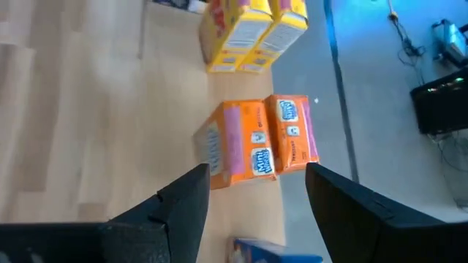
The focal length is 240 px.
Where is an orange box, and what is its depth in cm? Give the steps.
Position in the image: (288, 109)
Opposite edges: (285, 95), (298, 169)
Span in the image = √((298 − 285)² + (169 − 95)²) = 75 px
Real span ≈ 7.0 cm
Depth = focal length × real span ÷ span in the image = 240 × 7.0 ÷ 75 = 22.4 cm
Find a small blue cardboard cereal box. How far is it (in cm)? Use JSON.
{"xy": [247, 250], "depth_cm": 23.9}
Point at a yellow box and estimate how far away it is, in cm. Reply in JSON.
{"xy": [238, 19], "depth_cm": 23.7}
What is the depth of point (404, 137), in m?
2.142
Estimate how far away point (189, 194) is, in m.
0.075
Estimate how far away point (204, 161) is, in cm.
25.7
